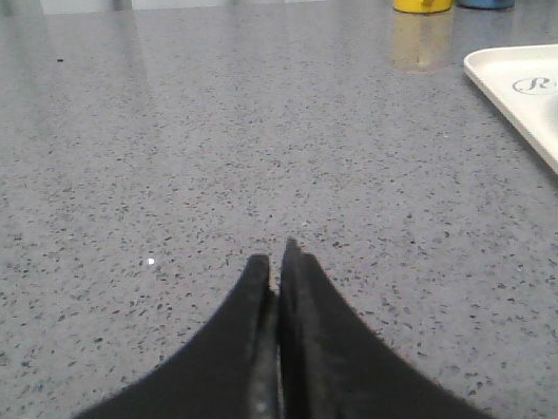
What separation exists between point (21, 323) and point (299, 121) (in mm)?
204

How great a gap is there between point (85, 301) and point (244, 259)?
65 millimetres

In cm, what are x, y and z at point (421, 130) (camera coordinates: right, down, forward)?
(8.9, -4.9, 32.0)

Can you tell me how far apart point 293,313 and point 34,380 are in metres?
0.12

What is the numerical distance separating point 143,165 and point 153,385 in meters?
0.25

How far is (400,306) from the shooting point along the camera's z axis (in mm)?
196

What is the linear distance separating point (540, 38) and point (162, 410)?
0.51 m

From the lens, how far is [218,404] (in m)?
0.06

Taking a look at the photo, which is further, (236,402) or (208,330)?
(208,330)

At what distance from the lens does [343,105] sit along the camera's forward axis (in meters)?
0.36

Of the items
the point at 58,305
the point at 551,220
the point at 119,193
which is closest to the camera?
the point at 58,305

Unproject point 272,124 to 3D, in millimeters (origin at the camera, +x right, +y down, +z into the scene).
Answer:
(-4, -57, 339)

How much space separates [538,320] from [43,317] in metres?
0.18

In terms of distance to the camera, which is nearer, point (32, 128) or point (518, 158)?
point (518, 158)

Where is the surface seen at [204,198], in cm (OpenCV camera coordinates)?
(-3.9, -0.6, 26.8)

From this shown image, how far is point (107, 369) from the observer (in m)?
0.18

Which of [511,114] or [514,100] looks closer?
[511,114]

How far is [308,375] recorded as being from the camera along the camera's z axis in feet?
0.25

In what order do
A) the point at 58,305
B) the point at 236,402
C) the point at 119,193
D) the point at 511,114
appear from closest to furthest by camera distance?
1. the point at 236,402
2. the point at 58,305
3. the point at 119,193
4. the point at 511,114

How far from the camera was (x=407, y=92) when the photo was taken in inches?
14.74

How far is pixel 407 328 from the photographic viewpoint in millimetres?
187

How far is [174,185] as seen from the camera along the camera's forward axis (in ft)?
0.92

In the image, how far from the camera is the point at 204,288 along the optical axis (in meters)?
0.21
